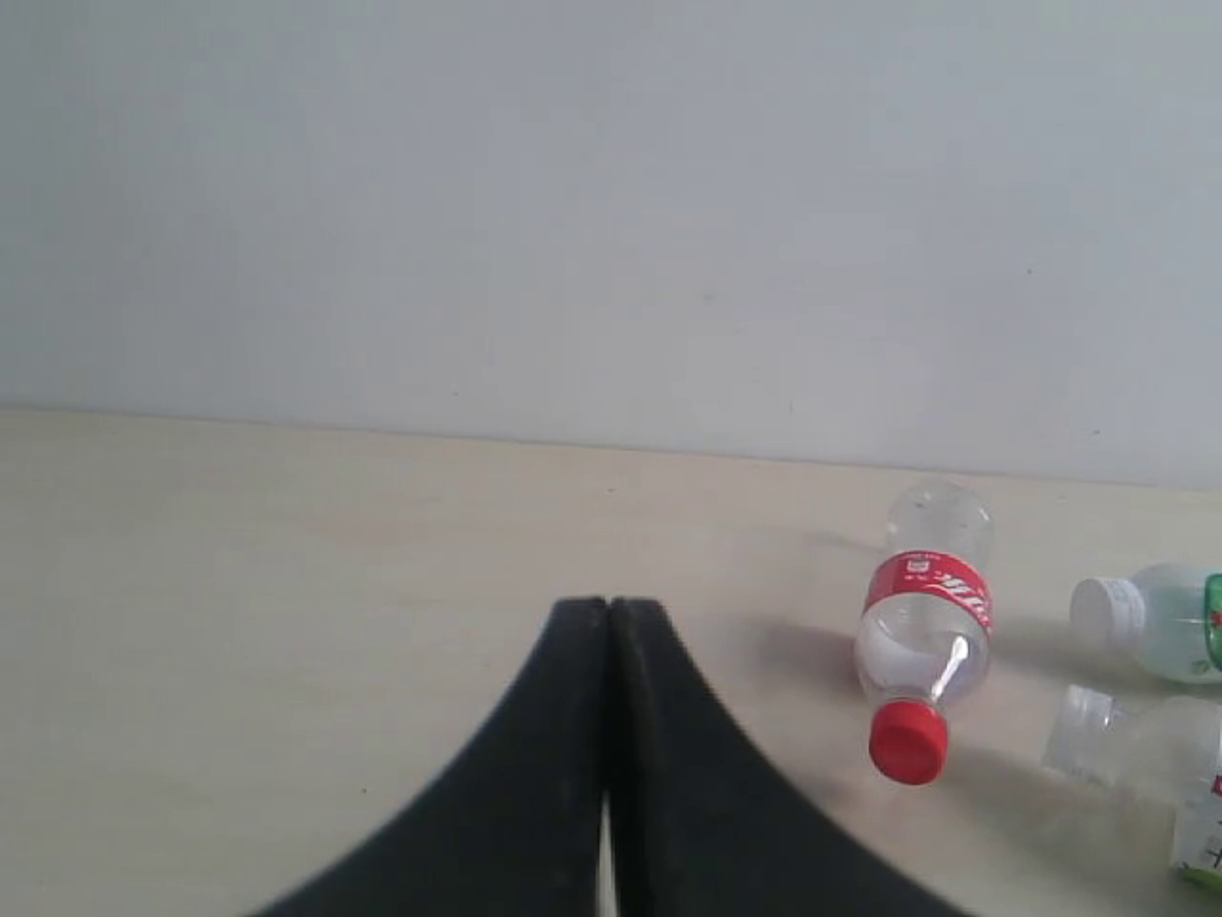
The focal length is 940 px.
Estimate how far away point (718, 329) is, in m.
0.686
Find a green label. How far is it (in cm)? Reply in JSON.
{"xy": [1215, 581], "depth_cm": 49.0}
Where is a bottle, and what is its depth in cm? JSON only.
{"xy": [1159, 616], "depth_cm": 49.1}
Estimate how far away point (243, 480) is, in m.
0.611
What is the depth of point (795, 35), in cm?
59.8
